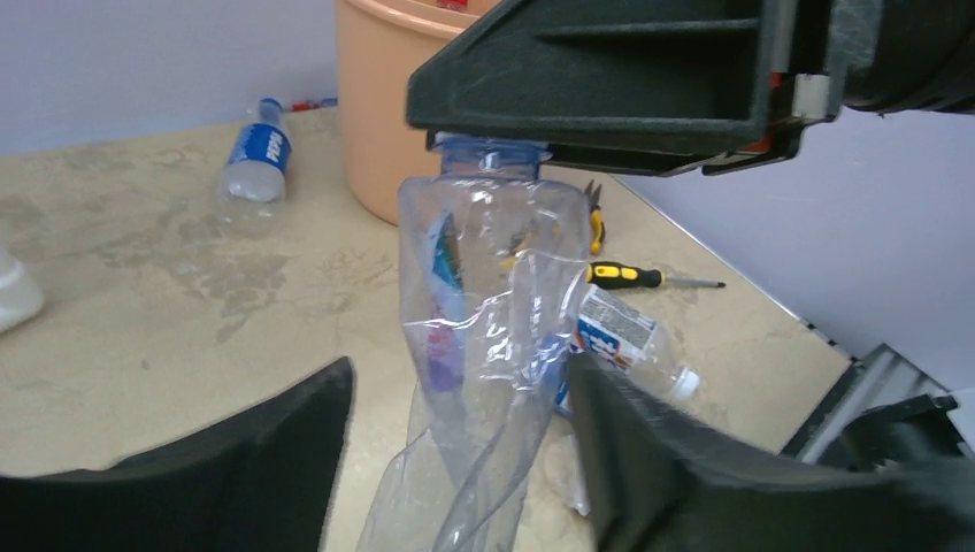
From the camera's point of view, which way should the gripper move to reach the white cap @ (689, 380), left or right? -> Right
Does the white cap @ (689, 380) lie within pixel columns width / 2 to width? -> Yes
